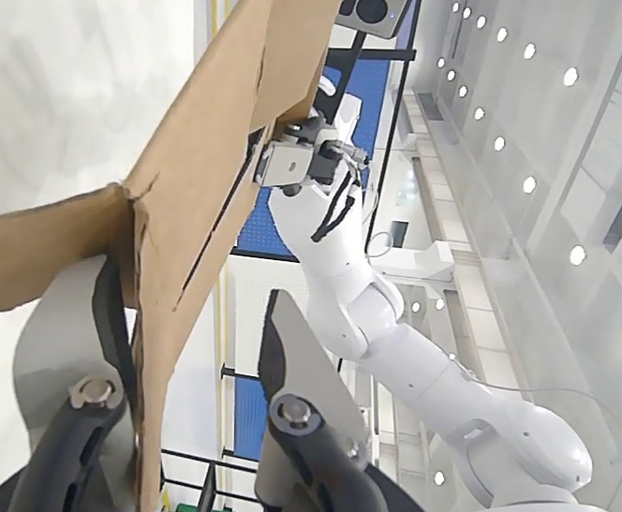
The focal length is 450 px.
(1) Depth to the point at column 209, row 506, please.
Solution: 222.0 centimetres.
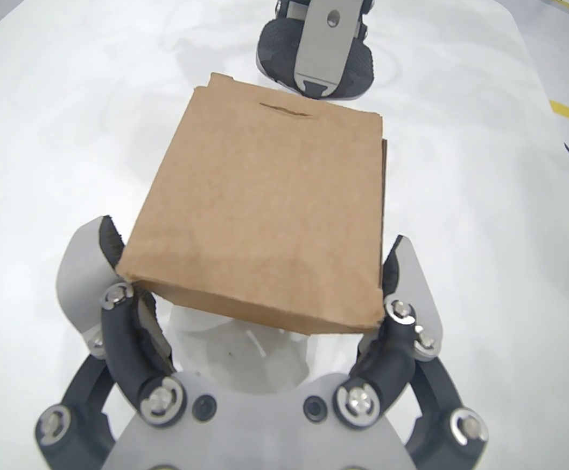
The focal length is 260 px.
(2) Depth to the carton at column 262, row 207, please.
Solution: 8.9 centimetres.
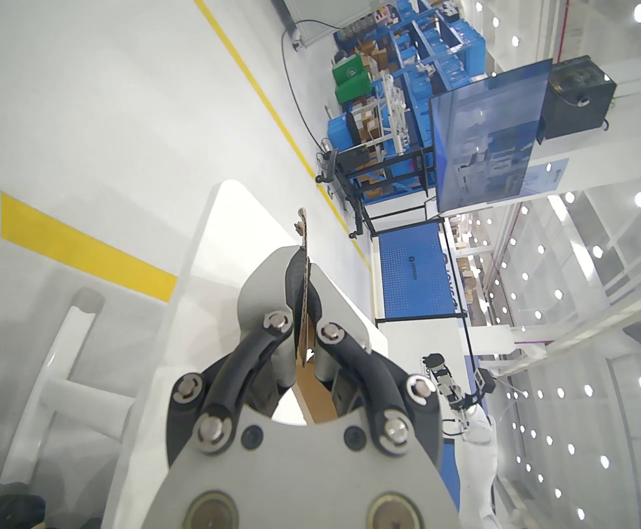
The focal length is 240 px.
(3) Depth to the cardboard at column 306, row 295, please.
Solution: 11.4 centimetres.
